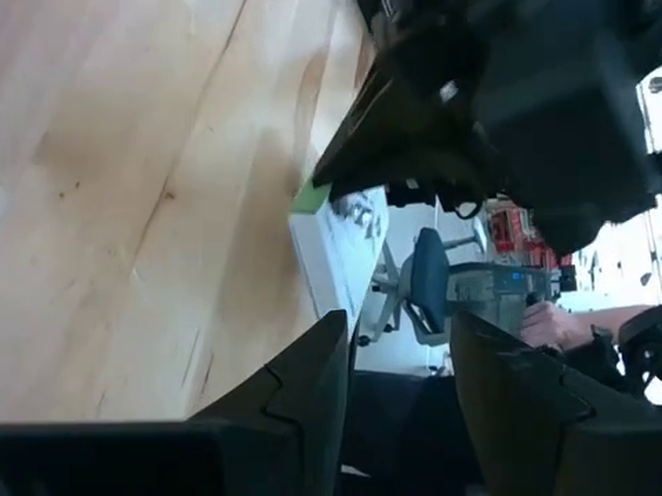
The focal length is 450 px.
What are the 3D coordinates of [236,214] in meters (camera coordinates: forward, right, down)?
(0.218, -0.045, -0.016)

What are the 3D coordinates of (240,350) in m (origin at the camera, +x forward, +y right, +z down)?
(0.214, -0.042, 0.049)

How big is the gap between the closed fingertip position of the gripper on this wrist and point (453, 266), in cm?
260.7

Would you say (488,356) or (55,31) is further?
(55,31)

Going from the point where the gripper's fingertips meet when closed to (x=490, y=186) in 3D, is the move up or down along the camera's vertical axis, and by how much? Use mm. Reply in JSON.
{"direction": "up", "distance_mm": 45}

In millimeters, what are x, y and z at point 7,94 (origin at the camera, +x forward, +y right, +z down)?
(130, -90, -43)

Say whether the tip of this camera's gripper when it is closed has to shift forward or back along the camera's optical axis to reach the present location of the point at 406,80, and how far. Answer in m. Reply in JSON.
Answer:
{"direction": "forward", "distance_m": 0.055}

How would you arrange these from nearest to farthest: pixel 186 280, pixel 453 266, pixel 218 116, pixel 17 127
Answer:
pixel 17 127
pixel 186 280
pixel 218 116
pixel 453 266

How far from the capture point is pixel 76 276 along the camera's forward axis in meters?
0.145

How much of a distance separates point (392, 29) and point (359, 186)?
6.8cm

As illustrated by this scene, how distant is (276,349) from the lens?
24.2 cm

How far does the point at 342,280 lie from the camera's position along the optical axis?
222 millimetres

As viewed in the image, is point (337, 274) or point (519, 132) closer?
point (519, 132)

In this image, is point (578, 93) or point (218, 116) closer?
point (578, 93)

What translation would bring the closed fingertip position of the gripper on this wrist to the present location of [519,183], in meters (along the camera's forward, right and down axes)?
(0.022, 0.039, -0.039)

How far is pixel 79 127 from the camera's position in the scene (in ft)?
0.486

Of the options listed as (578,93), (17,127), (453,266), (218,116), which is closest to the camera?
(578,93)

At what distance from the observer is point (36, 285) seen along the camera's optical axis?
5.25 inches

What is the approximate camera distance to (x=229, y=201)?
0.703ft

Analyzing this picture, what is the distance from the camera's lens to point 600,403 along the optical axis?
6.0cm

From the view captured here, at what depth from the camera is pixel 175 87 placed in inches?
7.35

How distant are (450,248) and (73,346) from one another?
97.78 inches

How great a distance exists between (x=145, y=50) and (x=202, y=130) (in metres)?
0.037

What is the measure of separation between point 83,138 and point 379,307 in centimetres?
237.3

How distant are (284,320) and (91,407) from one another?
0.383 ft

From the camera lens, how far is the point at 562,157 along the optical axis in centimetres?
11.9

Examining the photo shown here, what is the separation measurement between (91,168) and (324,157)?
0.095m
